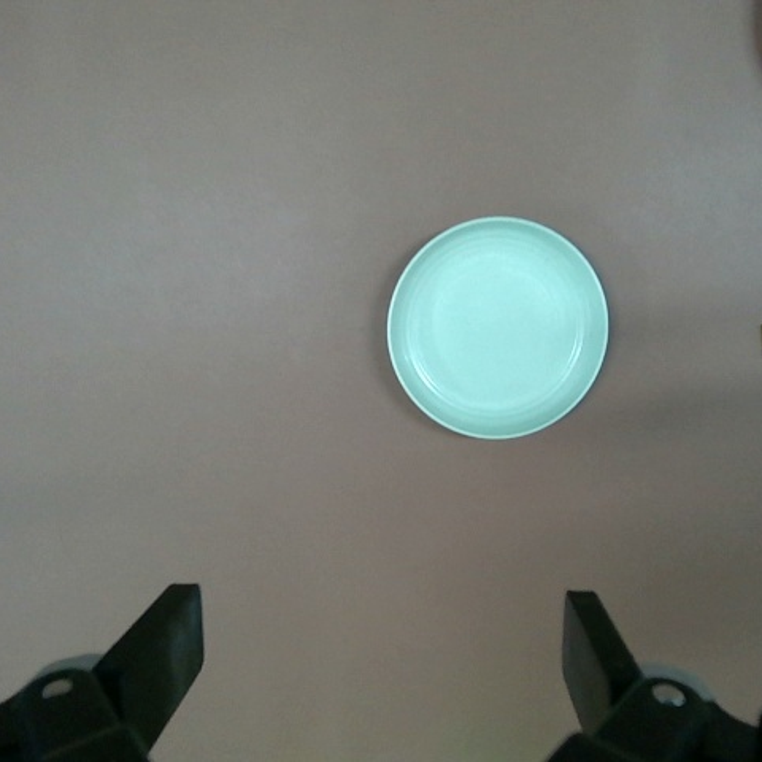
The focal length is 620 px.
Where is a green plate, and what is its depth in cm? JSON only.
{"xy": [497, 329], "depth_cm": 57.5}
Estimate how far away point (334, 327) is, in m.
0.58
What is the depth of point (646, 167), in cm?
55.6
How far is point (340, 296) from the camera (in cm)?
57.4
